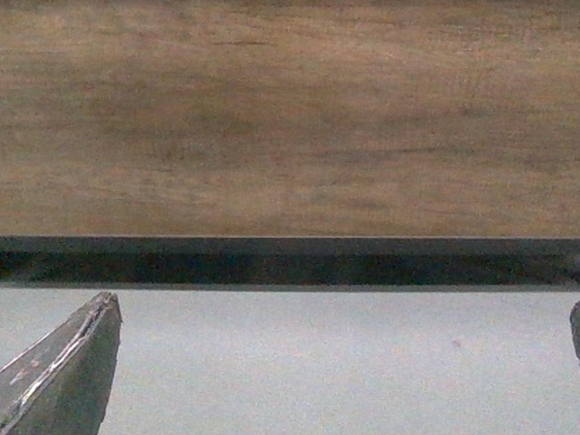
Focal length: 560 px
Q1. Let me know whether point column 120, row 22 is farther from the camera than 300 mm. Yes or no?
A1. yes

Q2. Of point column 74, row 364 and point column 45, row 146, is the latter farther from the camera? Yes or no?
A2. yes

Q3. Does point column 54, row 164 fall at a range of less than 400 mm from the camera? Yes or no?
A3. no

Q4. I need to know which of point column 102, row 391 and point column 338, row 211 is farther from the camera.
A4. point column 338, row 211

